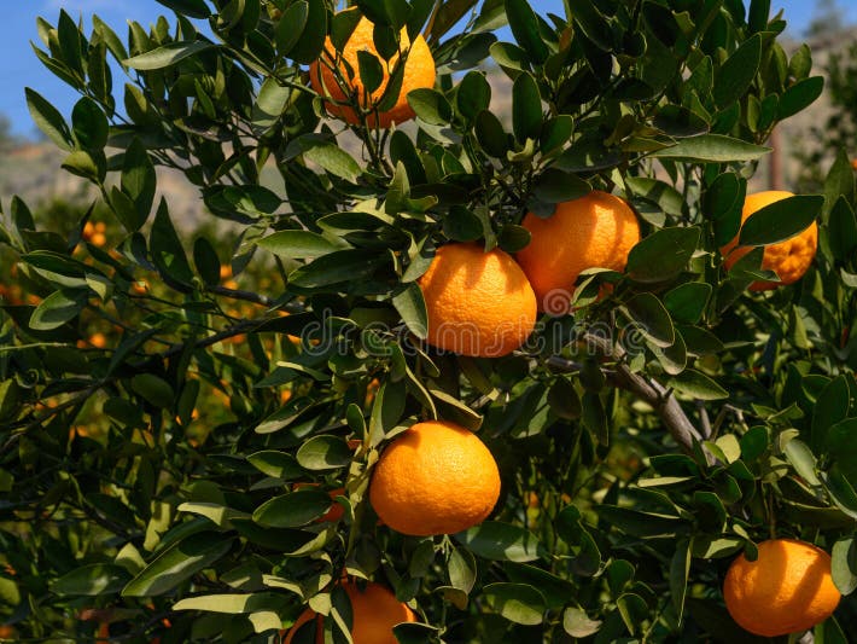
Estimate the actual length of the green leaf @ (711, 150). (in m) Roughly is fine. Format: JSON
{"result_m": 0.07}

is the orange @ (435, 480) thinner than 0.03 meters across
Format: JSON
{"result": false}

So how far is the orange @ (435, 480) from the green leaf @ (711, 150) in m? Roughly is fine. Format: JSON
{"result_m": 0.23}

